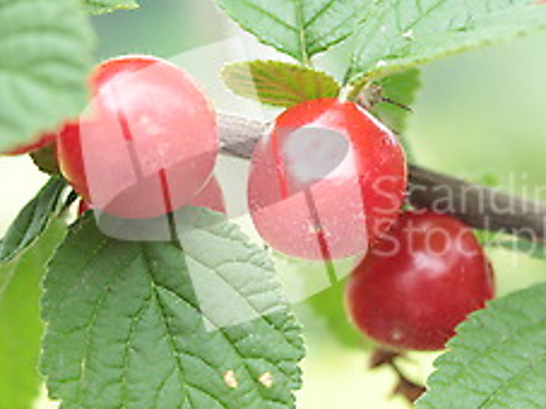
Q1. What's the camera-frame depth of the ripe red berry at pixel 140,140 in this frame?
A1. 15.2cm

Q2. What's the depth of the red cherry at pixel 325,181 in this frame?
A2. 15.7cm

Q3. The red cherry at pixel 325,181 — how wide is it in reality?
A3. 1.2cm

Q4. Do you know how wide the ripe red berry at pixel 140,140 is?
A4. 1.2cm

